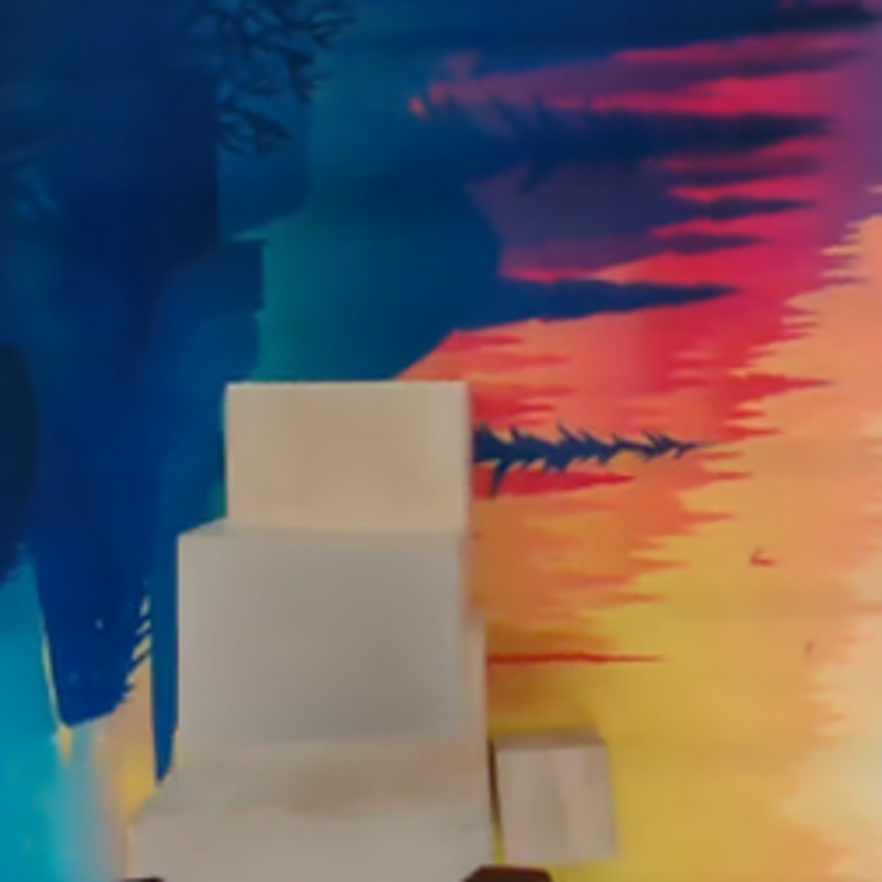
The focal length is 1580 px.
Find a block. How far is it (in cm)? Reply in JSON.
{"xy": [344, 453], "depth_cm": 38.6}
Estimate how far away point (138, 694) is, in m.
0.455
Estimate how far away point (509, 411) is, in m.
0.440
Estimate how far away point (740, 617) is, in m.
0.436
